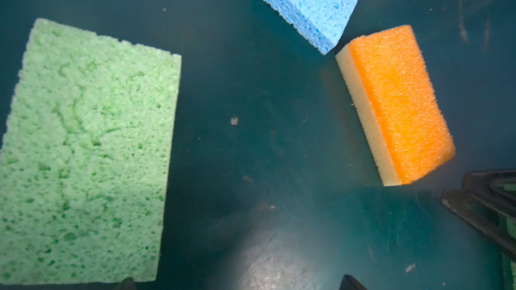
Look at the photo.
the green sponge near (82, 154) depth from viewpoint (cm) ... 9.7
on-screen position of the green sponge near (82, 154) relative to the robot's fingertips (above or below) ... above
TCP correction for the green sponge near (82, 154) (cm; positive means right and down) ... -7.1, -4.8
